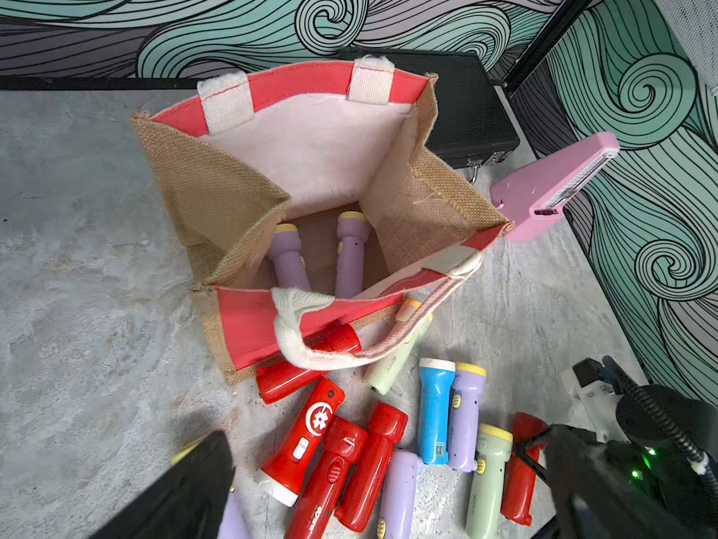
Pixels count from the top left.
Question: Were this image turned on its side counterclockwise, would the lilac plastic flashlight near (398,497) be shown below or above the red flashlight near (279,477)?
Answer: above

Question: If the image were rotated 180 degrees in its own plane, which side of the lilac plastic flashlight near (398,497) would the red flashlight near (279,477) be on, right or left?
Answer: right

